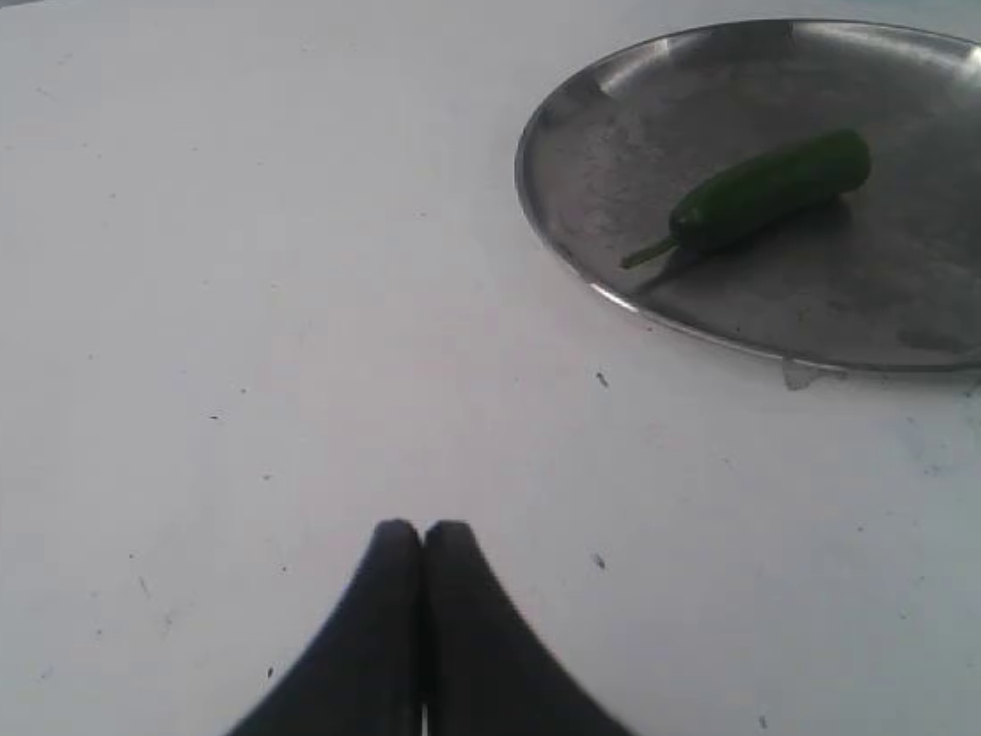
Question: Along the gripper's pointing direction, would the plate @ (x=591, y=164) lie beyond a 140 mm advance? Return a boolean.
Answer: True

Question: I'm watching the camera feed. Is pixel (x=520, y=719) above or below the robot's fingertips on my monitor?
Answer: Below

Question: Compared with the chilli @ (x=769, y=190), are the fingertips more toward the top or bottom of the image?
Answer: Bottom

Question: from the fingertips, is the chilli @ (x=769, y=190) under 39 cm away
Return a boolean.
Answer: True

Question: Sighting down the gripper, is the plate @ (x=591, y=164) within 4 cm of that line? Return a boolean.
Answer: False

